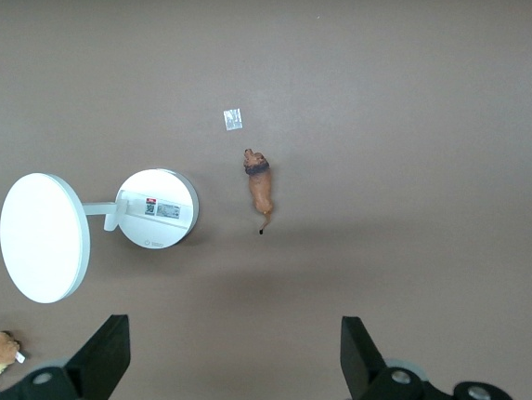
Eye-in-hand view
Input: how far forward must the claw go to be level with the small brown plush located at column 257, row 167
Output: About 32.7 centimeters.
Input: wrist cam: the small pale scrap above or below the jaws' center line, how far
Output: 13.6 centimeters up.
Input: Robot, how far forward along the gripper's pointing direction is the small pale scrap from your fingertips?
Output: About 39.5 centimeters.
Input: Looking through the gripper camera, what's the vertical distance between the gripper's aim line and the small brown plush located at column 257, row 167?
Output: 6.1 centimeters up.
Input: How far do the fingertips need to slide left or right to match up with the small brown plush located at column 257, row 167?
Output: 0.8 centimeters to the right.
